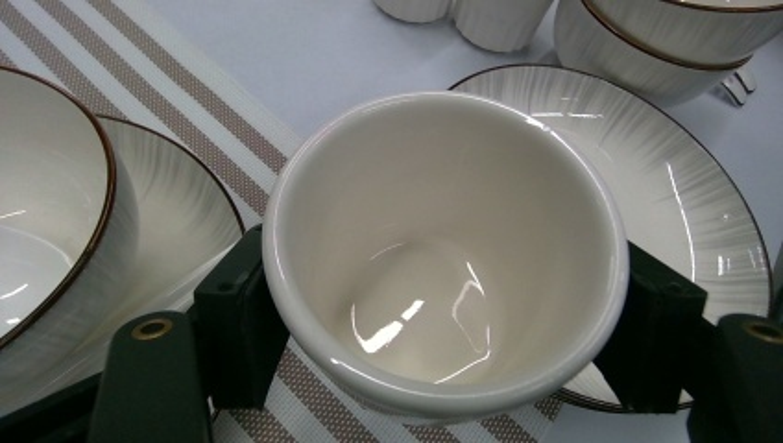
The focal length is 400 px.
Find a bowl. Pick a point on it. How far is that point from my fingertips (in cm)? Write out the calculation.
Where the fingertips would meet: pixel (425, 248), depth ~ 11.4 cm
Bowl: pixel (444, 246), depth ~ 12.1 cm
Ahead = object depth - fingertip depth = 12.1 - 11.4 = 0.7 cm
Right of the fingertips ~ 0.6 cm
Down from the fingertips ~ 0.0 cm
Distance = sqrt(ahead**2 + right**2 + down**2) = sqrt(0.7**2 + 0.6**2 + 0.0**2) = 0.9 cm
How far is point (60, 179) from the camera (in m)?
0.16
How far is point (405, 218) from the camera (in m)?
0.11
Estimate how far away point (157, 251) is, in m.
0.18
